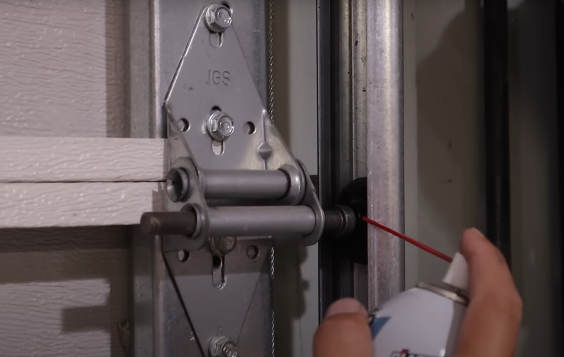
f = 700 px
The horizontal roller shaft at (250, 220), length end to end? Report lengths in mm. A rough figure will do. Digits only. Answer: 111
Please report the distance between the lens and the spray lubricant can at (423, 317). Report lengths in mm. A rough figure will do. Digits only. Answer: 329
